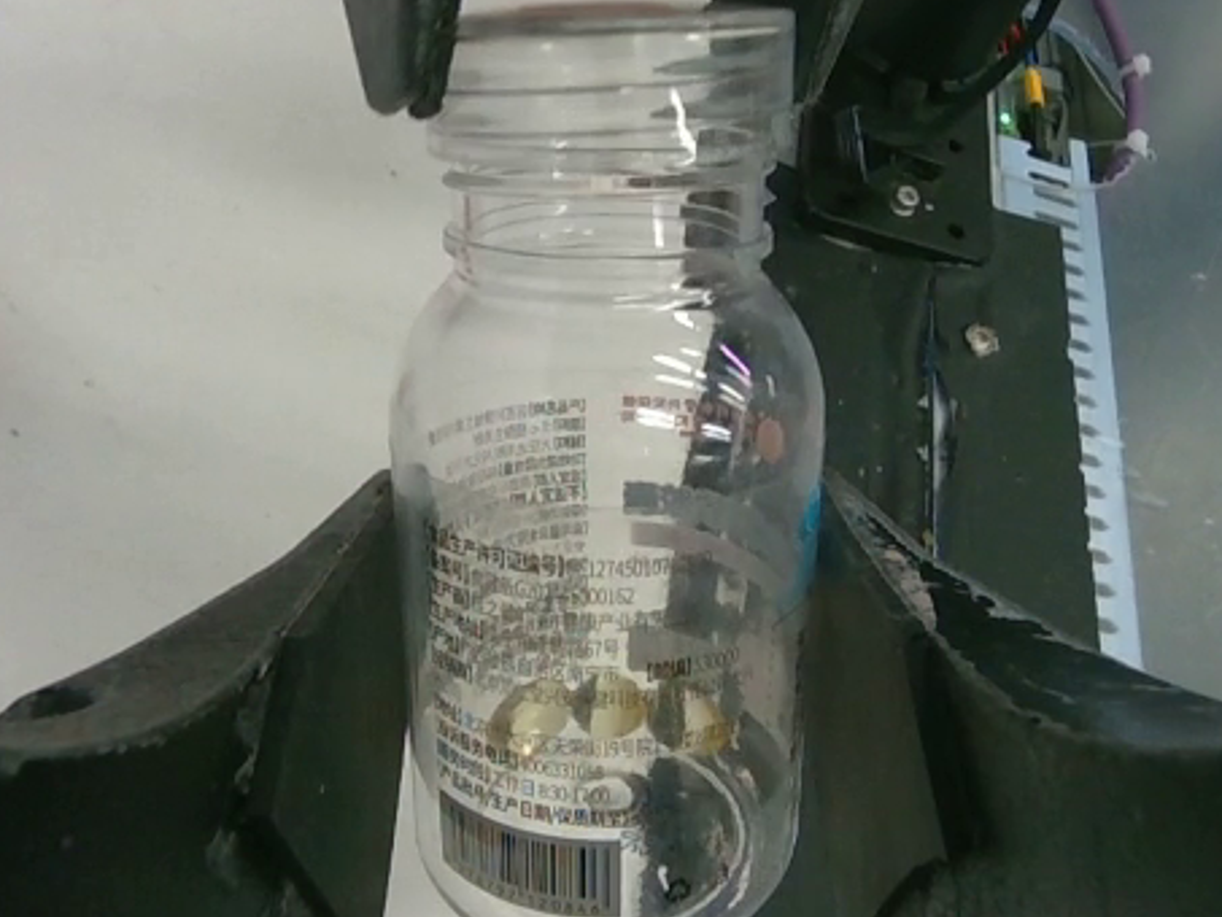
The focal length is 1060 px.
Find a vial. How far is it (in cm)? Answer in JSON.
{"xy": [605, 435], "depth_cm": 10.2}
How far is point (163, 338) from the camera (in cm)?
28.0
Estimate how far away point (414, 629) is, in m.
0.117
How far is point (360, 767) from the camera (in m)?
0.106
